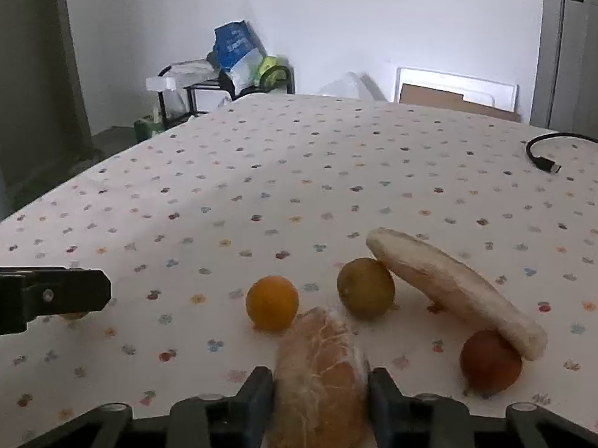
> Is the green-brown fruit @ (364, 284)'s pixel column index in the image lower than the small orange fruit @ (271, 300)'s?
no
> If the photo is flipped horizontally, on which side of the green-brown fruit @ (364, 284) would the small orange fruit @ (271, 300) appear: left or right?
right
